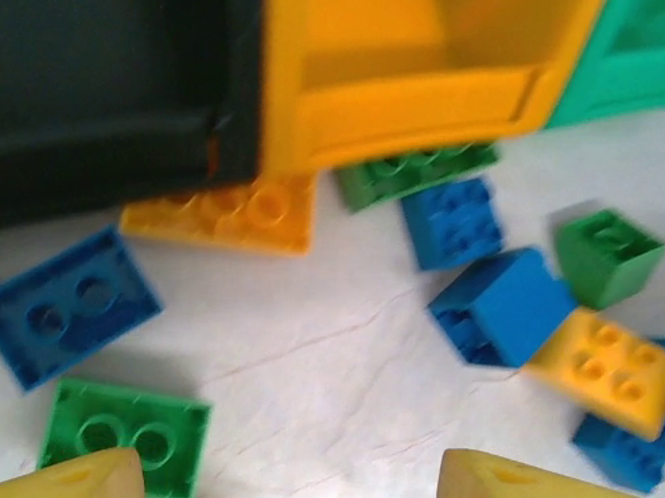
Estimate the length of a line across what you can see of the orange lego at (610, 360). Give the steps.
Real size: about 3.6 cm
Edge pixels: (587, 407), (626, 330)
Size in the image = sqrt((626 - 587)^2 + (407 - 330)^2) = 86 px
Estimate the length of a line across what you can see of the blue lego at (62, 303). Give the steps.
Real size: about 3.0 cm
Edge pixels: (39, 266), (92, 352)
Size in the image = sqrt((92 - 39)^2 + (352 - 266)^2) = 101 px
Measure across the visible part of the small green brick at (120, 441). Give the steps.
Real size: about 4.7 cm
Edge pixels: (49, 427), (201, 457)
Size in the image = sqrt((201 - 49)^2 + (457 - 427)^2) = 155 px
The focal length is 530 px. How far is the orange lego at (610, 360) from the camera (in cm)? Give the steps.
Depth = focal length * real size / size in the image = 530 * 3.6 / 86 = 22.2 cm
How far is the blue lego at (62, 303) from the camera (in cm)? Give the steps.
Depth = focal length * real size / size in the image = 530 * 3.0 / 101 = 15.7 cm
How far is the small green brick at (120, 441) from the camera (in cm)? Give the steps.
Depth = focal length * real size / size in the image = 530 * 4.7 / 155 = 16.1 cm
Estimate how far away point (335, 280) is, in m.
0.21
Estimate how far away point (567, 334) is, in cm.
21.9
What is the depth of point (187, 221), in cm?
17.6
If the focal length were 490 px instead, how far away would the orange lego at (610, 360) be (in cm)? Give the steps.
Depth = focal length * real size / size in the image = 490 * 3.6 / 86 = 20.5 cm
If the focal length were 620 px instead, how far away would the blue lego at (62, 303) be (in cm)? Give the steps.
Depth = focal length * real size / size in the image = 620 * 3.0 / 101 = 18.4 cm
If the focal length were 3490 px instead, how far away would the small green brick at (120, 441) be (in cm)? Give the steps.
Depth = focal length * real size / size in the image = 3490 * 4.7 / 155 = 105.8 cm
